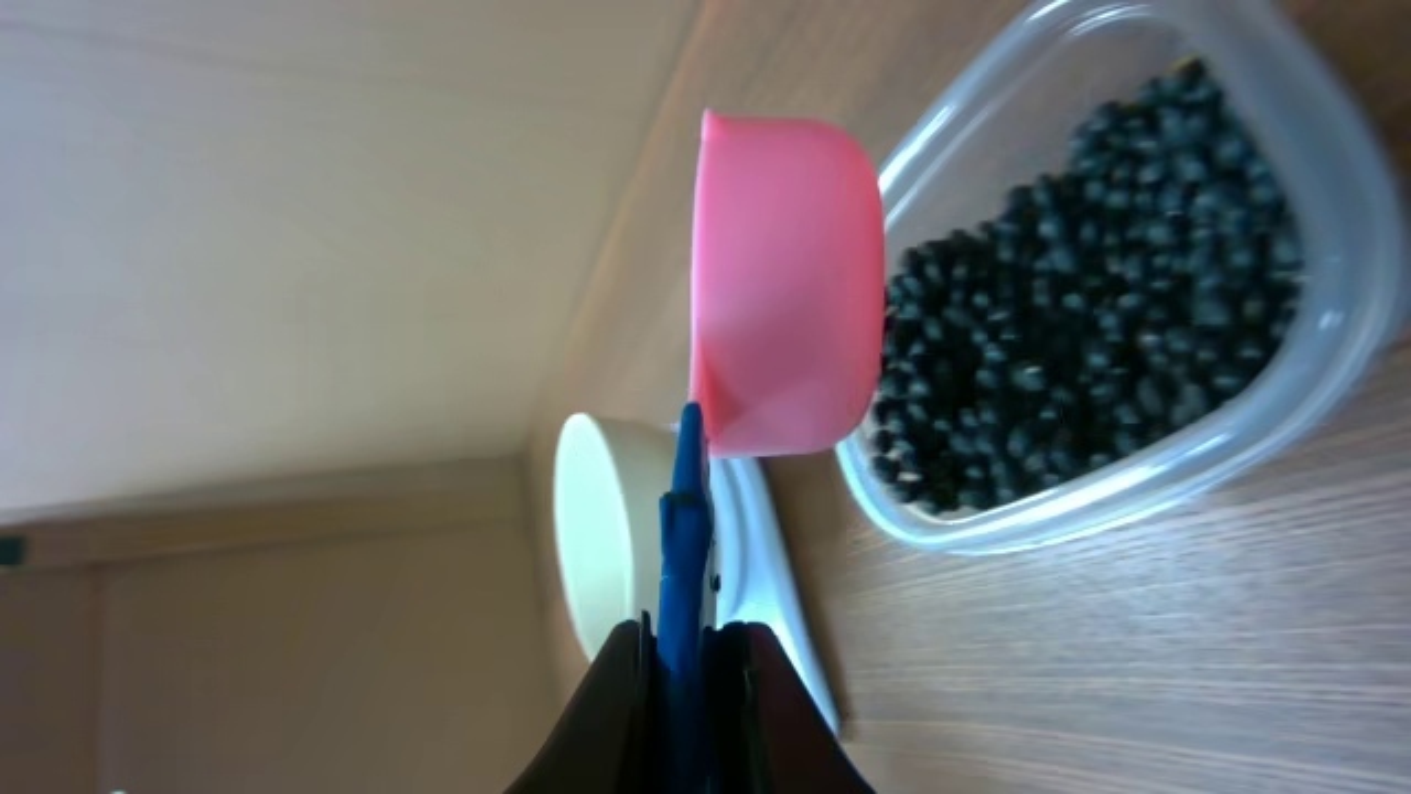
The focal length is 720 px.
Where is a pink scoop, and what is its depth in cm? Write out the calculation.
Location: (785, 239)
Edges: (785, 452), (790, 119)
Size in pixels = sqrt((790 - 785)^2 + (452 - 119)^2) = 333 px
True size: about 6.5 cm
Depth = focal length * true size / size in pixels = 720 * 6.5 / 333 = 14.1 cm
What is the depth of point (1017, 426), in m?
0.209
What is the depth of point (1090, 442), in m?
0.194
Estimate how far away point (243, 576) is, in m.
1.058
